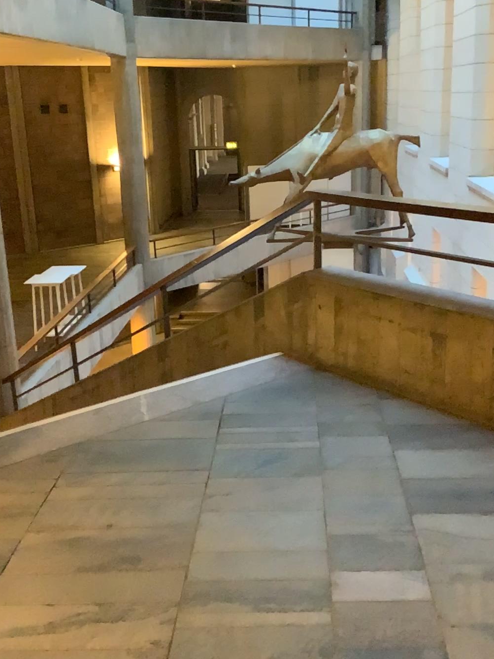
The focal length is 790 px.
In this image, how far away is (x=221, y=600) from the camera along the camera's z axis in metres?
2.40

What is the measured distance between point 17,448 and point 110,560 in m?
1.00

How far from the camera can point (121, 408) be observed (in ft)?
12.6

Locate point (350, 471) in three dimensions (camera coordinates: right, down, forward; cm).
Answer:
(41, 56, 313)

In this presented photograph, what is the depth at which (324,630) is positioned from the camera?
2244mm

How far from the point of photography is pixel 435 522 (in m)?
2.74

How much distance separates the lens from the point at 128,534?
277 centimetres

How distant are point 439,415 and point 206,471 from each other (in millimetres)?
1176

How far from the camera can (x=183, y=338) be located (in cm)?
495

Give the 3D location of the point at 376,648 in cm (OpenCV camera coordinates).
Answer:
(35, 87, 216)

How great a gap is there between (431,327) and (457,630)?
173 centimetres

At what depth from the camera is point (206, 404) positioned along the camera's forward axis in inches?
151

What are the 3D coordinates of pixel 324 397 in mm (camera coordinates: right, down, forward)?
(384, 336, 3890)

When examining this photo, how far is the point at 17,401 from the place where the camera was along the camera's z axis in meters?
3.99

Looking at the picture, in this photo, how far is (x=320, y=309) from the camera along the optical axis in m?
4.24
